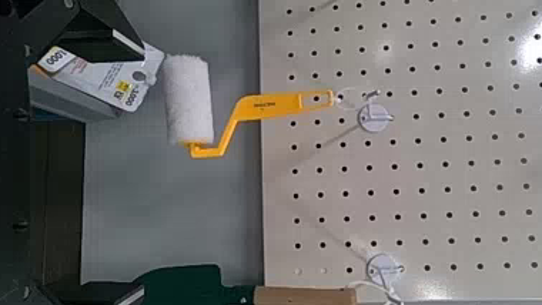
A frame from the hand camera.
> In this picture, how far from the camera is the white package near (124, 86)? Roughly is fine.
Around 267 mm.
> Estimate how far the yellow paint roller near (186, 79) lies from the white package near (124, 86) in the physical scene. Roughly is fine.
Around 52 mm.
